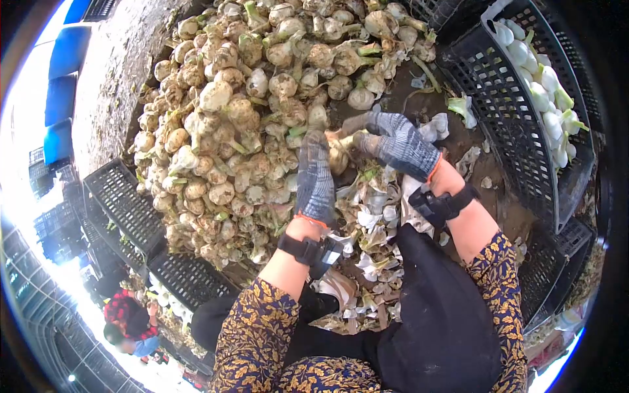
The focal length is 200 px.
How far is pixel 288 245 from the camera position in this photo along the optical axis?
10.57 inches

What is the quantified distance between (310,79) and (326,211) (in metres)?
0.240

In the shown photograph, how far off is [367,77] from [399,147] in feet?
0.658

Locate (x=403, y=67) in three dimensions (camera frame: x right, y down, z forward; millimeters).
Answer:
(219, -281, 335)

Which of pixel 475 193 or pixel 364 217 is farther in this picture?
pixel 364 217

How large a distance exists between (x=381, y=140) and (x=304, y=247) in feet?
0.554

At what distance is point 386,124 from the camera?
0.760 feet

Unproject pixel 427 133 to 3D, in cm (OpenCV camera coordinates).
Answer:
(25.9, -13.1, 34.9)

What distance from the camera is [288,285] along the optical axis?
25.0 centimetres

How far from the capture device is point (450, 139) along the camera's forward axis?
358mm

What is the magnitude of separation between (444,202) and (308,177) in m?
0.183

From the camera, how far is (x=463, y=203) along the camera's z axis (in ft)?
0.631

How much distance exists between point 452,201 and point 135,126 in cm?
94.6

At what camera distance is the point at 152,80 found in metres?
0.450

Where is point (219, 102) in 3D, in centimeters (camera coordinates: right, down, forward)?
(-14.6, -16.2, 29.9)

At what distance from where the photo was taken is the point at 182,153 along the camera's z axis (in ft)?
1.102

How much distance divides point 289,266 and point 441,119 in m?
0.415

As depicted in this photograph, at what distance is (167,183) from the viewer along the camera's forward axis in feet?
1.323

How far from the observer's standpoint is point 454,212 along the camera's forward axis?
204mm

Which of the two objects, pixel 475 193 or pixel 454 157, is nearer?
pixel 475 193
